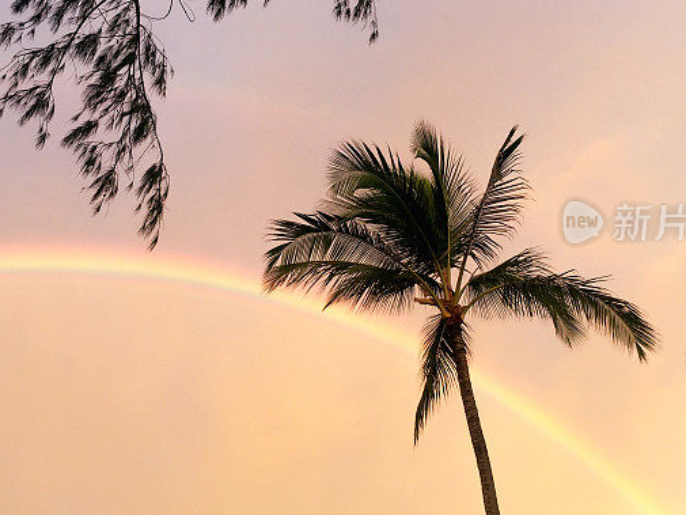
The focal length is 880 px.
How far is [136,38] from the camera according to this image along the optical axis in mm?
7896

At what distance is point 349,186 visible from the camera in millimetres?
13263

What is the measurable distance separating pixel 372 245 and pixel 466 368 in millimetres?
2334

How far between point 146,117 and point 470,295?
6606 millimetres

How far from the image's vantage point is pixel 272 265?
1277cm

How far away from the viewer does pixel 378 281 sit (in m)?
13.1

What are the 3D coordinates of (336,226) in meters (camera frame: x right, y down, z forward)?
(-0.10, -0.47, 13.24)

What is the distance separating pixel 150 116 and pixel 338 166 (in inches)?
227

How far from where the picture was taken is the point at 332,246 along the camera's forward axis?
13215 mm

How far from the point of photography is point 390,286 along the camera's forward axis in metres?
13.1

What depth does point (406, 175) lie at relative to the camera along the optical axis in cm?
1347

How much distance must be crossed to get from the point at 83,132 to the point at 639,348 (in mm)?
7866

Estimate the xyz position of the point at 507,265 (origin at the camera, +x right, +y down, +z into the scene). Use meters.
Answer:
(2.39, 0.12, 12.92)

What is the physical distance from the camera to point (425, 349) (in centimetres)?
1283

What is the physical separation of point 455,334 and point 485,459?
176 centimetres

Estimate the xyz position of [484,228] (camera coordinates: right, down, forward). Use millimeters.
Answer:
(2161, -439, 13545)

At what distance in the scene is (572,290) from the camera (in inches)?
491

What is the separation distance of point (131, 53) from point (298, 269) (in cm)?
548
